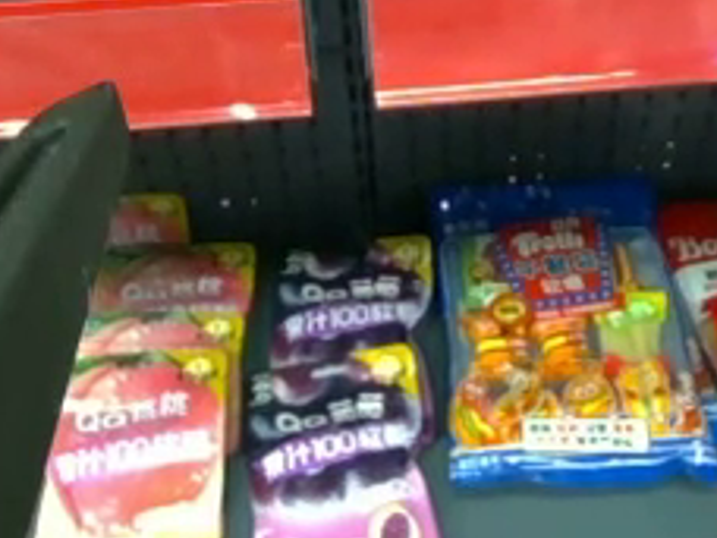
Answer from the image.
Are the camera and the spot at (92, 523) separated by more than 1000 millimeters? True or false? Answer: false
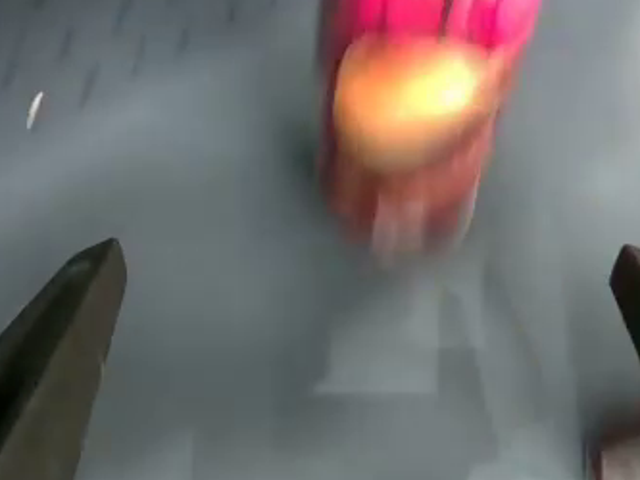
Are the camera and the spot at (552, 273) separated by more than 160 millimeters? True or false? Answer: true
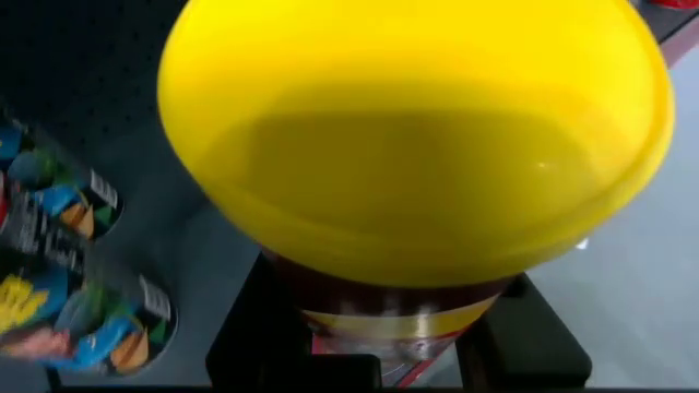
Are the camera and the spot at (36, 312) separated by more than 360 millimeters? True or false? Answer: false
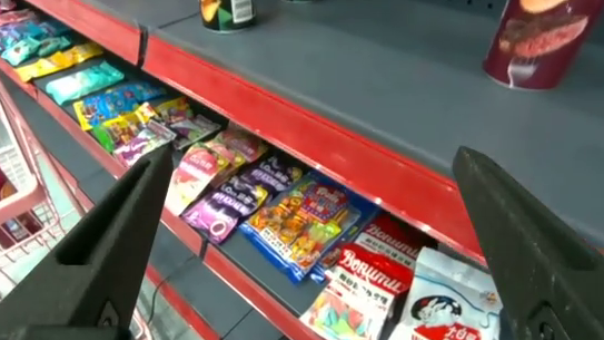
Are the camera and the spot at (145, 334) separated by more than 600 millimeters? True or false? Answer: true
